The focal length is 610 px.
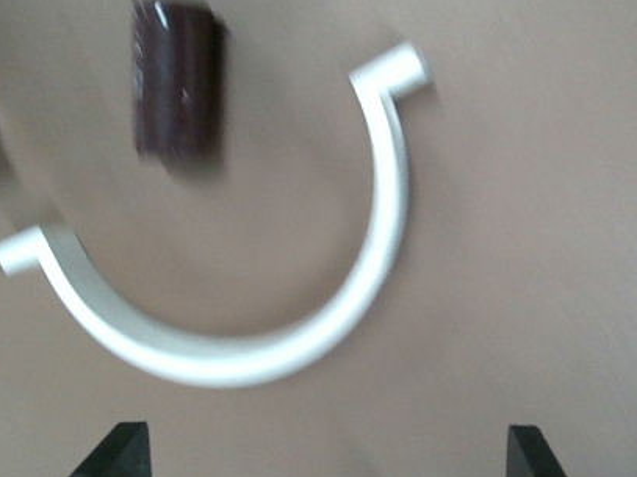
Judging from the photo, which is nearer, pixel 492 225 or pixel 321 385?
pixel 492 225

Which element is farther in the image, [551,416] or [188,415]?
[188,415]

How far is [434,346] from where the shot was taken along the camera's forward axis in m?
0.252

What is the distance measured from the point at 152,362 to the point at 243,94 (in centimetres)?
11.8

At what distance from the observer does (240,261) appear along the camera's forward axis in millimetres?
268

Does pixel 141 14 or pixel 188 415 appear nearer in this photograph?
pixel 141 14

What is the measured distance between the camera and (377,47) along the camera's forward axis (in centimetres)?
23.7

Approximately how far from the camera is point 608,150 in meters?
0.221

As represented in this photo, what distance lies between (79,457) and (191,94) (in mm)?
190

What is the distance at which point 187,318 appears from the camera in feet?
0.919

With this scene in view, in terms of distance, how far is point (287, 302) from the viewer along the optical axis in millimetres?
266

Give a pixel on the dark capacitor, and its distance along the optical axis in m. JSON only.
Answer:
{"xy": [176, 78], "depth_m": 0.239}

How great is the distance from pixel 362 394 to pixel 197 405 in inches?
3.09

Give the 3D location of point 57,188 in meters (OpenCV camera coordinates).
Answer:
(-0.119, -0.023, 0.285)

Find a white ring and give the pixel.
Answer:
(237,362)

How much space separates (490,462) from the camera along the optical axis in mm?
255

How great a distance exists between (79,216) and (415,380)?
168 mm

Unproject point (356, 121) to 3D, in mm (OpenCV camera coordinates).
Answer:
(15, -47, 244)

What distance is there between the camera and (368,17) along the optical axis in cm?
23.6
